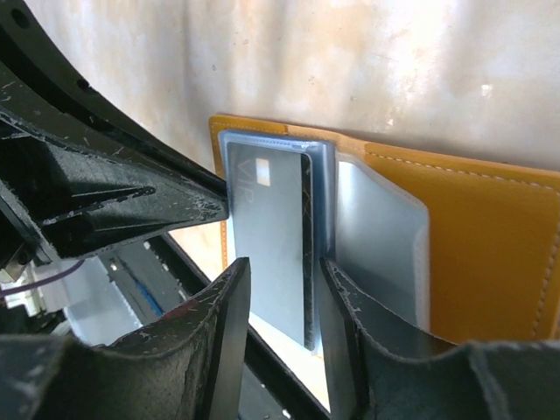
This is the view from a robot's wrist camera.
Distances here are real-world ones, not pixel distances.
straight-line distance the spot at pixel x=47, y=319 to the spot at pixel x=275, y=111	65 inches
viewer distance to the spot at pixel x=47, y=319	58 inches
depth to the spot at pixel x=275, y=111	6 inches
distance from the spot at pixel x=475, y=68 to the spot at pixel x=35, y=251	7 inches
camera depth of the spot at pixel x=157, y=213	7 inches
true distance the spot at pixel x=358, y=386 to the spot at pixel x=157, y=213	5 inches
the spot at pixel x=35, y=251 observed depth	7 inches
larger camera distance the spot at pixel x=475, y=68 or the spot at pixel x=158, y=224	the spot at pixel x=158, y=224
